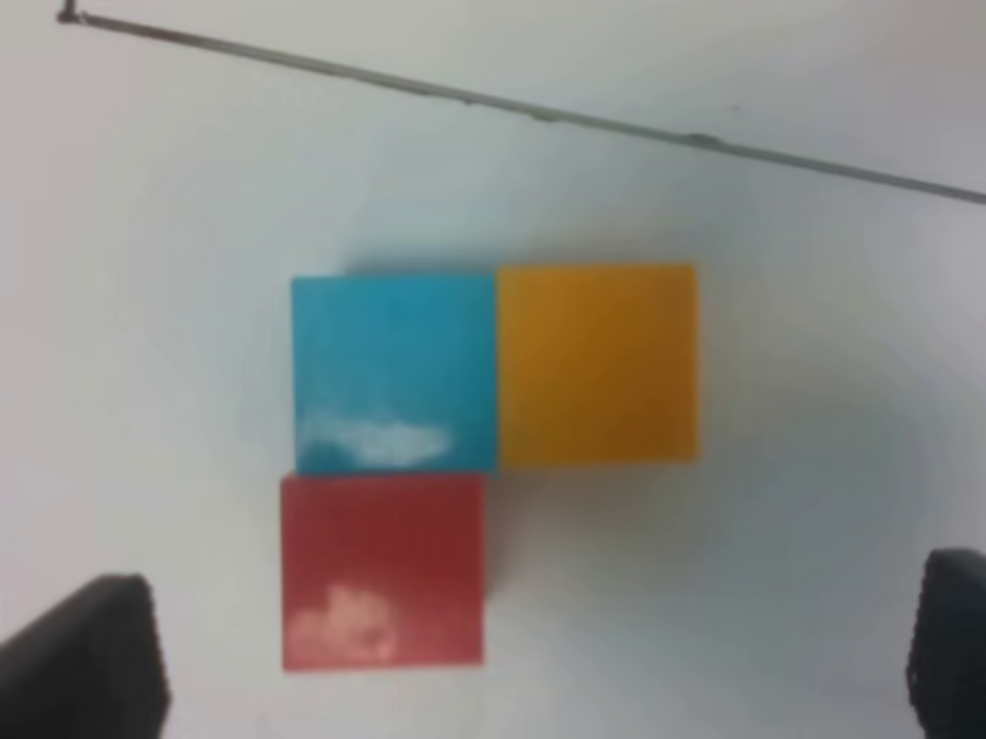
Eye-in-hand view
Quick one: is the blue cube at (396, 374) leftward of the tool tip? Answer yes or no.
Yes
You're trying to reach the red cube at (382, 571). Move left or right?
Left
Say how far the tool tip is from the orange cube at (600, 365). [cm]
7.3 cm
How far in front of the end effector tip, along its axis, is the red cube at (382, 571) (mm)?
52 mm
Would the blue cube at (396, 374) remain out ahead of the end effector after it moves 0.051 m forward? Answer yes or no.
Yes
